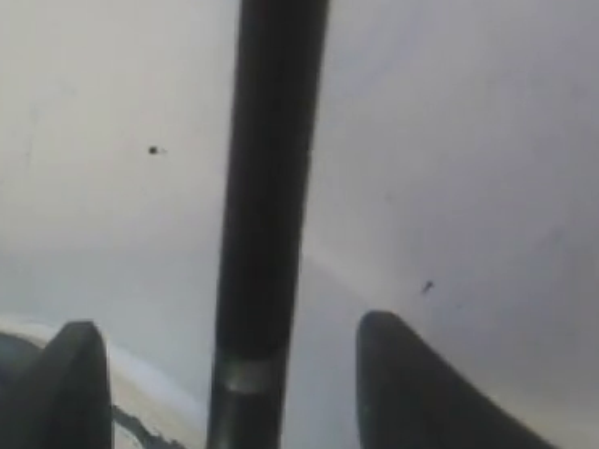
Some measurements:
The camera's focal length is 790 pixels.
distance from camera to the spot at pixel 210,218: 6.3 inches
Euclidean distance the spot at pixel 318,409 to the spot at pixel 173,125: 2.4 inches
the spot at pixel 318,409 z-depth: 6.2 inches
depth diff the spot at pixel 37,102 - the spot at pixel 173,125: 1.1 inches
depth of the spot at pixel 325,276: 5.7 inches
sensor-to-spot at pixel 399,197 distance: 5.1 inches
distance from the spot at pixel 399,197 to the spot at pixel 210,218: 1.8 inches
